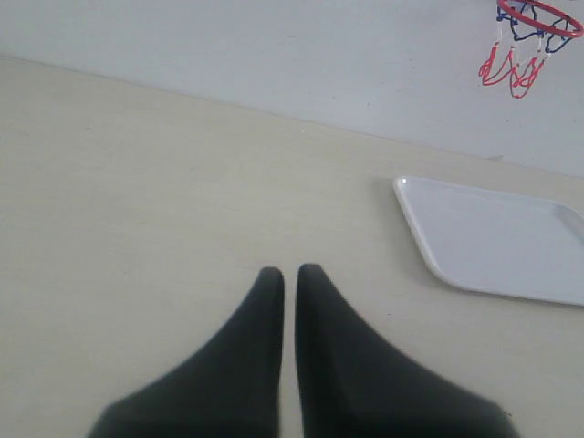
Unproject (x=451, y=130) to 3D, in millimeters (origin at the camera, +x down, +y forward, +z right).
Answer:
(-107, 713, 254)

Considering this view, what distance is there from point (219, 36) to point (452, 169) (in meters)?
0.39

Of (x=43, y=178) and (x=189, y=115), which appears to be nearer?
(x=43, y=178)

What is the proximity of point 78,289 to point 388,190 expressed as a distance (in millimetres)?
375

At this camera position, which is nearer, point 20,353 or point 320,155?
point 20,353

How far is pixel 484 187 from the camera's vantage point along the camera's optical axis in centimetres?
64.3

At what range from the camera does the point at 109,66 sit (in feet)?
2.20

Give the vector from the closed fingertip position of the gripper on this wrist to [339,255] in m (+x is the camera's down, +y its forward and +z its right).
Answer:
(0.023, 0.318, 0.047)

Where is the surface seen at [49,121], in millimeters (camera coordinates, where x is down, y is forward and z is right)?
(-91, 534, -283)

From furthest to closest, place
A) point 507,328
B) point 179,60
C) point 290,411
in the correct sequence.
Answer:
point 179,60 > point 507,328 > point 290,411

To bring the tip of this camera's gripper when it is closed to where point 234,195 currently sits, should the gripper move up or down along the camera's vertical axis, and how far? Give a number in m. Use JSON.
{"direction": "up", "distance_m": 0.035}

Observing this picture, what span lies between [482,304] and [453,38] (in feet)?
1.24

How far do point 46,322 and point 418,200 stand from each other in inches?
16.37

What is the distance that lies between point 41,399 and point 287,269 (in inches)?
8.09

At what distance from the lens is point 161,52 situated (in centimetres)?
65.3

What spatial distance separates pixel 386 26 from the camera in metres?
0.61

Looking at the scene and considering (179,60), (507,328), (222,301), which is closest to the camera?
(222,301)

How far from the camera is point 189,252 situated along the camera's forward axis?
39.8 cm

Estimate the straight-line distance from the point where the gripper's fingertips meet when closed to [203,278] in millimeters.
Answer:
269

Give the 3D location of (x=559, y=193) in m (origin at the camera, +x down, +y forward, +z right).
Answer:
(-0.007, 0.691, 0.410)

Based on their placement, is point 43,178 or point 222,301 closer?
point 222,301

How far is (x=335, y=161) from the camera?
612 mm

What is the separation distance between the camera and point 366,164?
2.045ft

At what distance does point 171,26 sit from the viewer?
2.065ft

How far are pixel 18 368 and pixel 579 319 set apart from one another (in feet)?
1.57

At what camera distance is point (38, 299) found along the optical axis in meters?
0.33

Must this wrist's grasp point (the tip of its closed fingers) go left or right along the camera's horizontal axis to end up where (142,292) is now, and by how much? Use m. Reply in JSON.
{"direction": "left", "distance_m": 0.117}
